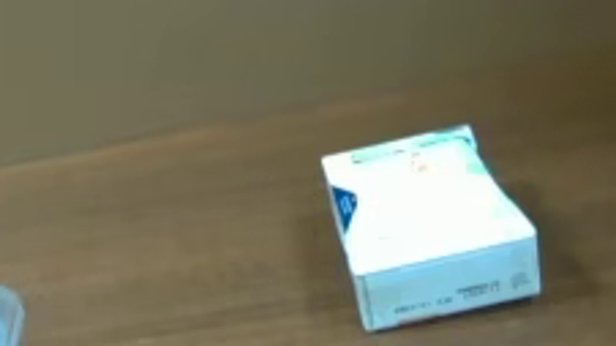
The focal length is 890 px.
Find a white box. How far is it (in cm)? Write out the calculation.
Location: (434, 230)
Endpoints: (344, 246), (516, 206)
Size in pixels = √((516 - 344)² + (246 - 206)²) = 177 px
Physical size ≈ 7.9 cm
Depth = focal length · physical size / size in pixels = 890 · 7.9 / 177 = 39.7 cm
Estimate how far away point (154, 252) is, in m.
0.50
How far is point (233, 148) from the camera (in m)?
0.60
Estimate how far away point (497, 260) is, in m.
0.38
